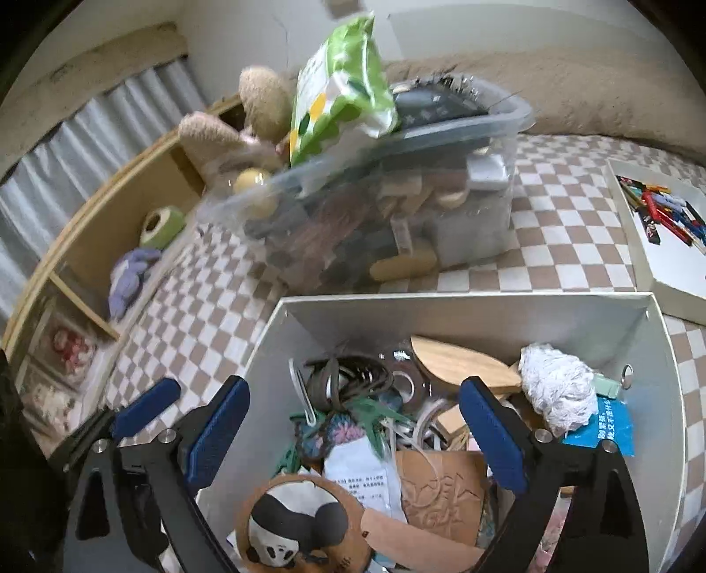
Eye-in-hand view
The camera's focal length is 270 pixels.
The picture puts the spot at column 543, row 162 at a depth of 391 mm.
Relative to the camera, the spot at column 334, row 94 sits at a depth of 160 mm.
Of the pair the spot at column 178, row 173 and the spot at column 183, row 508, the one farther out is the spot at column 178, row 173.
The spot at column 546, row 255 lies at roughly 285 mm from the camera.
The picture puts the spot at column 284, row 184 at a depth of 228 mm.
